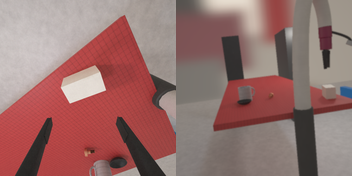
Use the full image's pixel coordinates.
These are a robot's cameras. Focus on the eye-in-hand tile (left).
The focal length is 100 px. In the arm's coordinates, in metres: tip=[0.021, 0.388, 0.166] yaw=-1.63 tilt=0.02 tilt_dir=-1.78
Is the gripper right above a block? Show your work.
Block: at (83, 84)
Going straight down, the gripper lands at: (80, 89)
Gap right in the picture ≈ 0.005 m
Gap up in the picture ≈ 0.014 m
Picture right, in the arm's axes = (cos(yaw), sin(yaw)) = (cos(-1.63), sin(-1.63)) = (-0.059, -0.998)
Picture up, in the arm's axes = (-sin(yaw), cos(yaw)) = (0.998, -0.059)
Move = gap right · picture right + gap up · picture up = 0.005 · (-0.059, -0.998) + 0.014 · (0.998, -0.059) = (0.014, -0.006) m
Goal = tip + move = (0.021, 0.388) + (0.014, -0.006) = (0.035, 0.382) m
Distance to move = √(0.014² + (-0.006)²) = 0.015 m
Lined up (within 0.02 m)? 0.015 < 0.02, so yes
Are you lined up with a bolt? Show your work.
Bolt: at (88, 152)
Going straight down, the gripper lands at: (80, 89)
Gap right in the picture ≈ 0.040 m
Gap up in the picture ≈ -0.346 m
Picture right, in the arm's axes = (cos(yaw), sin(yaw)) = (cos(-1.63), sin(-1.63)) = (-0.059, -0.998)
Picture up, in the arm's axes = (-sin(yaw), cos(yaw)) = (0.998, -0.059)
Move = gap right · picture right + gap up · picture up = 0.040 · (-0.059, -0.998) + (-0.346) · (0.998, -0.059) = (-0.348, -0.020) m
Goal = tip + move = (0.021, 0.388) + (-0.348, -0.020) = (-0.327, 0.368) m
Distance to move = √((-0.348)² + (-0.020)²) = 0.349 m
Lined up (within 0.02 m)? 0.349 ≥ 0.02, so no
